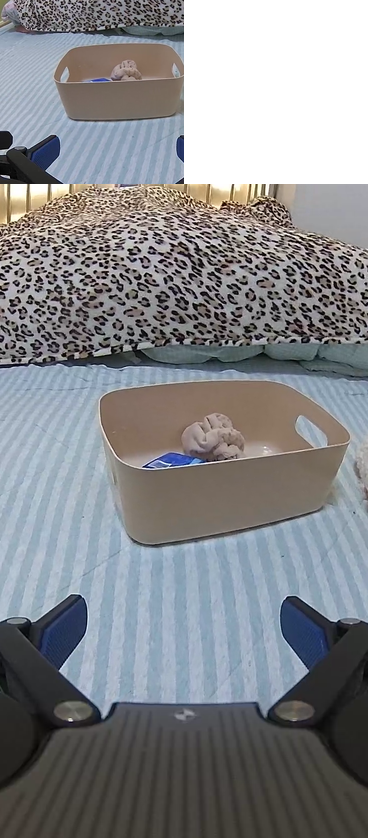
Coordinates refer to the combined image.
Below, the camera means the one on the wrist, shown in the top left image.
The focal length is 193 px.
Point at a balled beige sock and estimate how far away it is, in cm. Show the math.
Location: (125, 73)
Edges: (112, 70), (138, 70)
Span in the image = 138 − 112 = 26 px
True span ≈ 7.0 cm
Depth = focal length × true span ÷ span in the image = 193 × 7.0 ÷ 26 = 52.0 cm
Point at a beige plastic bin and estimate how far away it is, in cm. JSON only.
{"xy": [122, 98], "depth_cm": 39.2}
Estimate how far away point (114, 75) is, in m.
0.511
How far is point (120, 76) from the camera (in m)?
0.504
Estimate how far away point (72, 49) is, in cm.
52.1
